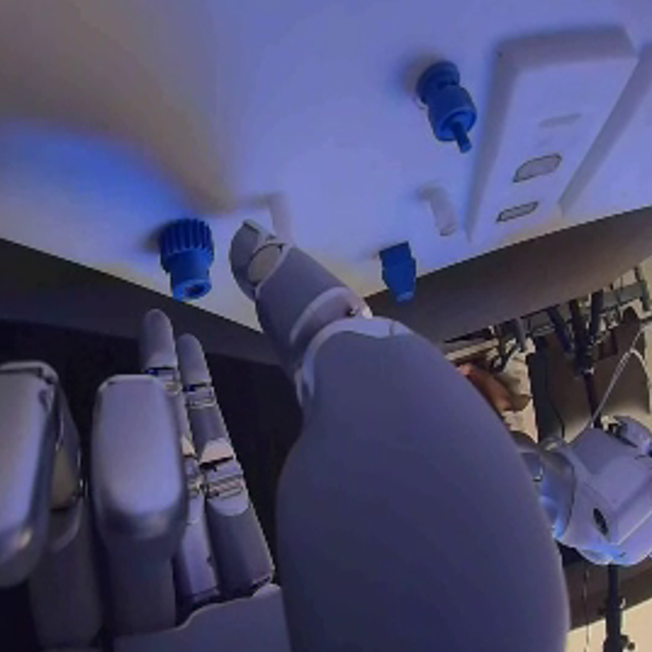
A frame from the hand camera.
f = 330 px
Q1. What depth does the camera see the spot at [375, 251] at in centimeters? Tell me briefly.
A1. 19.8 centimetres, roughly.

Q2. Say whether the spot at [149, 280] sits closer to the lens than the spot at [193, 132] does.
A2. No

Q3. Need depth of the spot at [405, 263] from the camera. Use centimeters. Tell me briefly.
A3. The camera is 19.0 centimetres from the spot at [405, 263].

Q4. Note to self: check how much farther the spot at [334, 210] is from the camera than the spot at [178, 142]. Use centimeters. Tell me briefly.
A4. 6.0 centimetres behind.

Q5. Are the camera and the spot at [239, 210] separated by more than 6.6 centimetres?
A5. Yes

